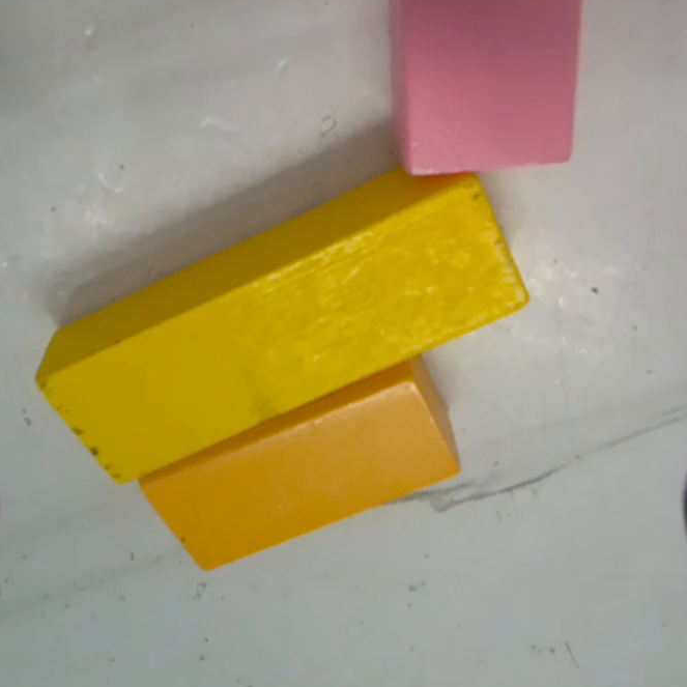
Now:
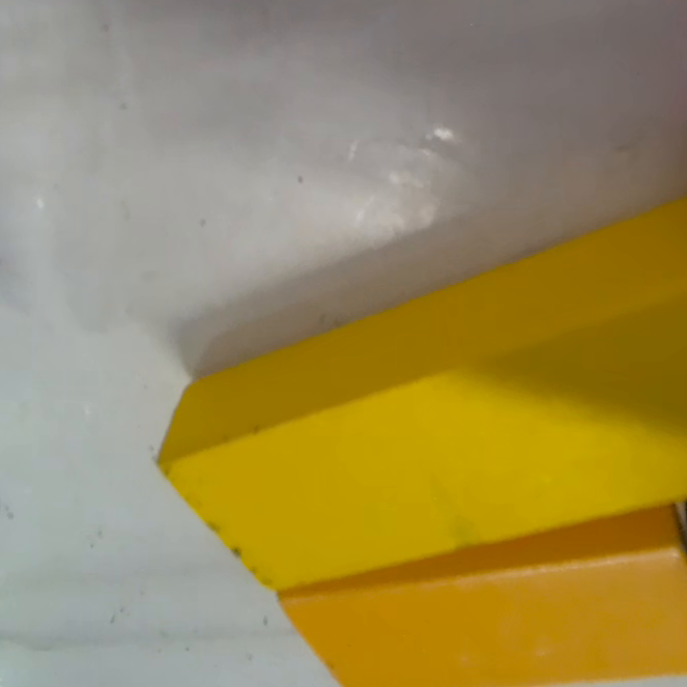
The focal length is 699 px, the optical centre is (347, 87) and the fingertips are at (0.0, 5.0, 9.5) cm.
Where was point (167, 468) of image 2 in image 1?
[43, 383]
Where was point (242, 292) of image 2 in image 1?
[87, 258]
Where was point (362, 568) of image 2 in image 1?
[194, 450]
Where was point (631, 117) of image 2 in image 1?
[329, 98]
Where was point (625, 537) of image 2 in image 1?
[375, 384]
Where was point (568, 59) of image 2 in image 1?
[284, 66]
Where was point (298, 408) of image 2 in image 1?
[133, 324]
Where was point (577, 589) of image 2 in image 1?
[341, 428]
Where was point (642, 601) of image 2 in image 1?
[396, 427]
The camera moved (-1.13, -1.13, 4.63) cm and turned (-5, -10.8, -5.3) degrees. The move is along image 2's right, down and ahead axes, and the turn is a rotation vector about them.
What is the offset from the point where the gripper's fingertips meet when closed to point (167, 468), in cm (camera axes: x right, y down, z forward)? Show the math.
In image 1: (43, 383)
Lens distortion: small
Without the rotation = (43, 383) rotated by (5, 10.8, 5.3) degrees = (175, 277)
Parallax in y = 277 - 468 = -191 px
Pixels from centre = 277 - 87 = 190 px
Depth = (focal length · move down - pixels from centre · move ahead) / parallax = (699 · (-1.13) - 190 · 4.63) / (-191) = (-789.87 - 879.7) / (-191) = -1669.57 / (-191) = 8.7 cm
Right of the camera ≈ -2.3 cm
Down from the camera ≈ 4.5 cm
From the fingertips = (right, down, depth) - fingertips = (-2.3, 4.5, 8.7) - (0.0, 5.0, 9.5) = (-2.3, -0.5, -0.8) cm
Between the fingers? maybe
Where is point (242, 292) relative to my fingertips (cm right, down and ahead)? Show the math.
In image 1: (87, 258)
Lens distortion: small
Without the rotation = (87, 258) rotated by (5, 10.8, 5.3) degrees = (221, 170)
Parallax in y = 170 - 292 = -122 px
Pixels from centre = 170 - 87 = 83 px
Depth = (focal length · move down - pixels from centre · move ahead) / parallax = (699 · (-1.13) - 83 · 4.63) / (-122) = (-789.87 - 384.29) / (-122) = -1174.16 / (-122) = 9.6 cm
Right of the camera ≈ -1.4 cm
Down from the camera ≈ 2.6 cm
From the fingertips = (right, down, depth) - fingertips = (-1.4, 2.6, 9.6) - (0.0, 5.0, 9.5) = (-1.4, -2.4, 0.1) cm
Between the fingers? no
